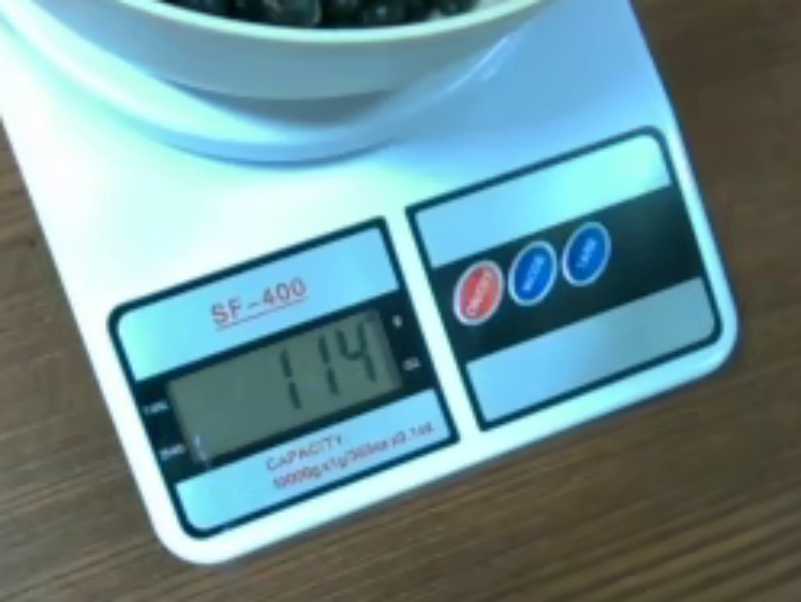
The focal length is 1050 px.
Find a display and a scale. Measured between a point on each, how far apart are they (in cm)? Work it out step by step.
Display: pixel (307, 378), depth ≈ 24.0 cm
Scale: pixel (390, 275), depth ≈ 24.3 cm
Difference in the image plane ≈ 3.1 cm
Depth difference = 24.3 - 24.0 = 0.3 cm
Distance = sqrt(difference in the image plane^2 + depth difference^2) = sqrt(3.1^2 + 0.3^2) = 3.1 cm
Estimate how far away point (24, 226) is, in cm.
25.3
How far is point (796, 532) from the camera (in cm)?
27.5
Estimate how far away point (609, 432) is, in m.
0.270
